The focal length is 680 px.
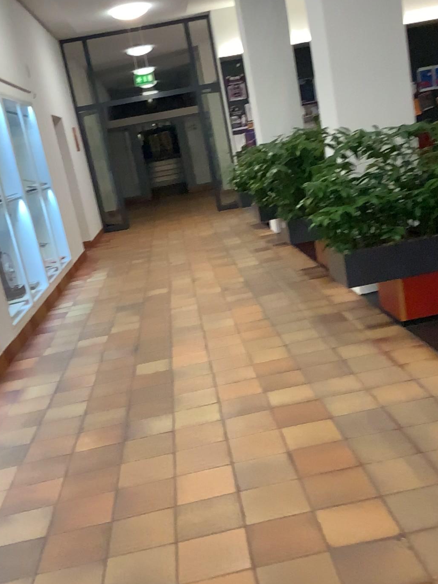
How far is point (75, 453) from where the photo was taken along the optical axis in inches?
132

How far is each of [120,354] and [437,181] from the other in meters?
2.42

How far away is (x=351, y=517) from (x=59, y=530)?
3.70 ft

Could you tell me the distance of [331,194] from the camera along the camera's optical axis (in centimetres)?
430

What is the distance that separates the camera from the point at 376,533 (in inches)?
87.8

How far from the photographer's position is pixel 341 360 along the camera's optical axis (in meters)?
3.88

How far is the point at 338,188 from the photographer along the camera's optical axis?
4.25 meters

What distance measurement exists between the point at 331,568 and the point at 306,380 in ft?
5.42

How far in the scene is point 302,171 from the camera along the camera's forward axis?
15.3ft

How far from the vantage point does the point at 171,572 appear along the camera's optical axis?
2.26 m

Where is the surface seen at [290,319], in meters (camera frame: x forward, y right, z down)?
(4.83, 0.51, 0.19)

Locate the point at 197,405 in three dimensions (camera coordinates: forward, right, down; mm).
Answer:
(3669, -116, 613)

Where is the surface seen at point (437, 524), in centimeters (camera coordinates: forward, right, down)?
(221, 72, 77)

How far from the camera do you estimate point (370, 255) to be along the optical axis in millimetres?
4185

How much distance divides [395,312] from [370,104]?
144 cm

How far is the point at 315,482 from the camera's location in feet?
8.64

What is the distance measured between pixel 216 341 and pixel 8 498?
1.98 metres
